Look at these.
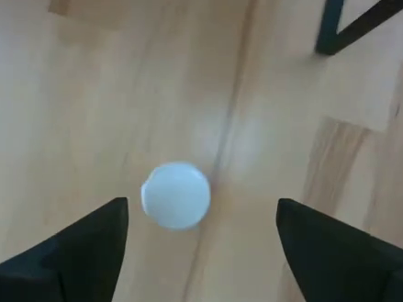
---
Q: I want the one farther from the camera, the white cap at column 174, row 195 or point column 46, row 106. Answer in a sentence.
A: Point column 46, row 106 is the more distant one.
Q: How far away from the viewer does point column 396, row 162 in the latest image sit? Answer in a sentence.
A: It's roughly 193 mm from the lens.
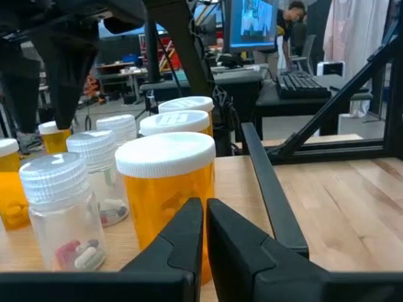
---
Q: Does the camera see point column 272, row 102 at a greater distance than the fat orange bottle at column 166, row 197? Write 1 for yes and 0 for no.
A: 1
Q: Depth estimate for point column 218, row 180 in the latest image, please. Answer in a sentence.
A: Point column 218, row 180 in the latest image sits about 253 mm away.
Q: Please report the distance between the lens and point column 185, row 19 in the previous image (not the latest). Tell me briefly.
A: Somewhere near 178 mm.
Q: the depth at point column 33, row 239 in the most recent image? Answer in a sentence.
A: The camera is 186 mm from point column 33, row 239 in the most recent image.
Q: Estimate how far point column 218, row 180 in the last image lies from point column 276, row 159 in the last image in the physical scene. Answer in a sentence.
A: It's about 424 mm.
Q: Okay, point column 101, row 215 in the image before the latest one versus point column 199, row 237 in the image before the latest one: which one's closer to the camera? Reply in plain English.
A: Going with point column 101, row 215 in the image before the latest one.
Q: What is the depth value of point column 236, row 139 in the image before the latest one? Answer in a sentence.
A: That's 180 mm.
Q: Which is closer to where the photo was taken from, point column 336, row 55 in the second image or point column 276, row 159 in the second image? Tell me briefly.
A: Going with point column 276, row 159 in the second image.
